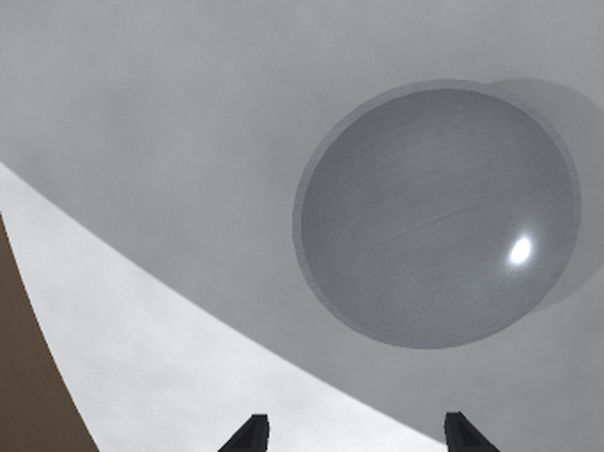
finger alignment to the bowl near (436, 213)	right by 3.1cm, up by 1.4cm
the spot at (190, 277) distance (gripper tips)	11.6cm
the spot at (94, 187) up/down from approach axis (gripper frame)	up by 2.6cm
